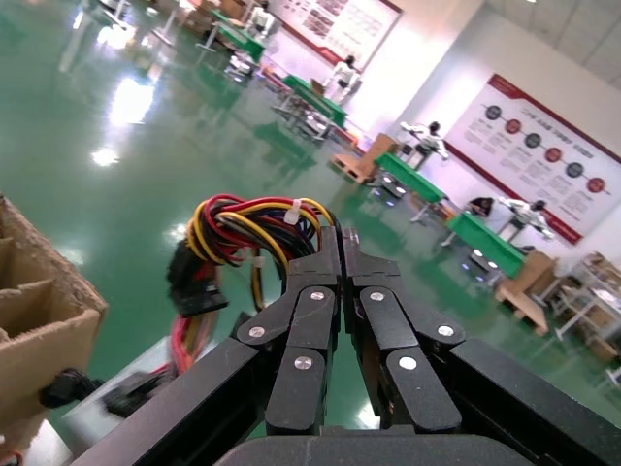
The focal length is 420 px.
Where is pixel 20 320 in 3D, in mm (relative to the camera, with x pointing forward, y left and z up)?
(529, 365, -111)

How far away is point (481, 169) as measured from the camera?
805.9 centimetres

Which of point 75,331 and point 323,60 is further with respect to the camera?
point 323,60

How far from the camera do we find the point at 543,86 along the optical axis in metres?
7.669

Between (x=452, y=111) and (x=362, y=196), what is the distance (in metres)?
3.406

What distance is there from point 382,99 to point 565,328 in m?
5.024

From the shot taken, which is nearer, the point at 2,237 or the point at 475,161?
the point at 2,237

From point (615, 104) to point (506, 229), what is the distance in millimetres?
3034

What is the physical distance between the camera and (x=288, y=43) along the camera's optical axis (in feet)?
28.059

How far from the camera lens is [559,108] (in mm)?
7587

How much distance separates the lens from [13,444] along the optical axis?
478 mm

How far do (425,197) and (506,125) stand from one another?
2630 mm

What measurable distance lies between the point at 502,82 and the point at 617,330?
4711mm

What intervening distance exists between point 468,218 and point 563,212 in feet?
7.914

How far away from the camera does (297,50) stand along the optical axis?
334.72 inches

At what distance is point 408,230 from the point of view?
20.196 ft

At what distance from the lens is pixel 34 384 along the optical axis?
18.47 inches

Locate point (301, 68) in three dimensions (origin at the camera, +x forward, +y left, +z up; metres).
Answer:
(8.503, 0.188, 3.302)

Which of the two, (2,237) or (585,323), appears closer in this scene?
(2,237)

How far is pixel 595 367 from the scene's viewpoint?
6144mm

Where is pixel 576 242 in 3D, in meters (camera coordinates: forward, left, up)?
(7.543, -4.790, -0.165)
